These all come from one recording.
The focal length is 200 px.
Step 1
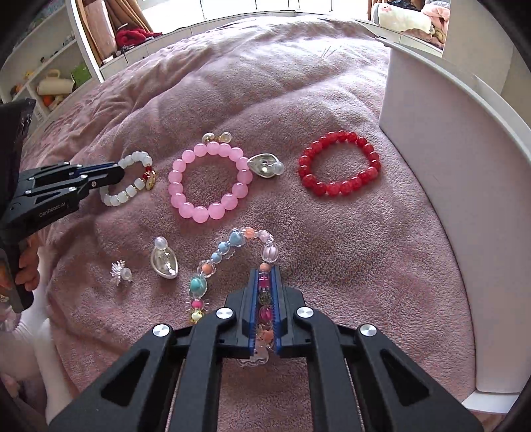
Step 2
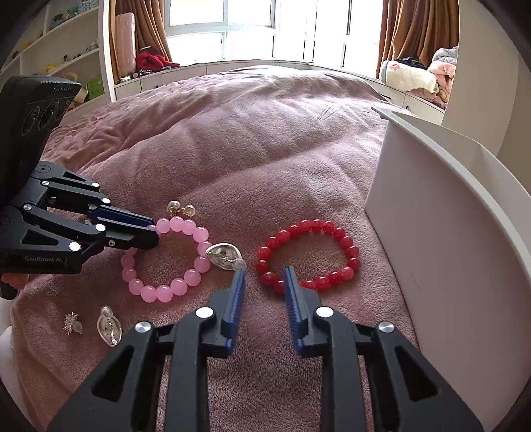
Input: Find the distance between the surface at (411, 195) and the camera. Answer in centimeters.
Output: 10.8
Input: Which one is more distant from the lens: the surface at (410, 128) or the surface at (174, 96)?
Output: surface at (174, 96)
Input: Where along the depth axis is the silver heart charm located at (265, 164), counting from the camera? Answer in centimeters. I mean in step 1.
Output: 15.3
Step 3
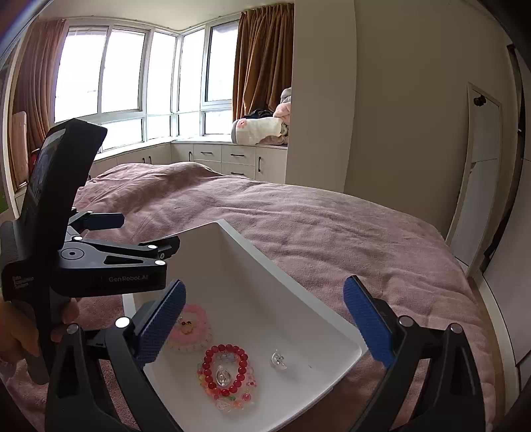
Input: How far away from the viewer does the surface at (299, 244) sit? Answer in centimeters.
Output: 43.5
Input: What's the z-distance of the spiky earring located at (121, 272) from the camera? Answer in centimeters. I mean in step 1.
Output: 12.8
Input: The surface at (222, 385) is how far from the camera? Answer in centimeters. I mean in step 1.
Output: 9.4
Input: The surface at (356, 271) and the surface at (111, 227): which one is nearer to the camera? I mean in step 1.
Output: surface at (356, 271)
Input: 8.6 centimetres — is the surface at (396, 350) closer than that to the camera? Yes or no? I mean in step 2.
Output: Yes
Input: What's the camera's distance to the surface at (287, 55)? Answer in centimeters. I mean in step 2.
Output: 201.8
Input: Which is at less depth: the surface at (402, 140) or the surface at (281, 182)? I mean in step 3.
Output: surface at (402, 140)
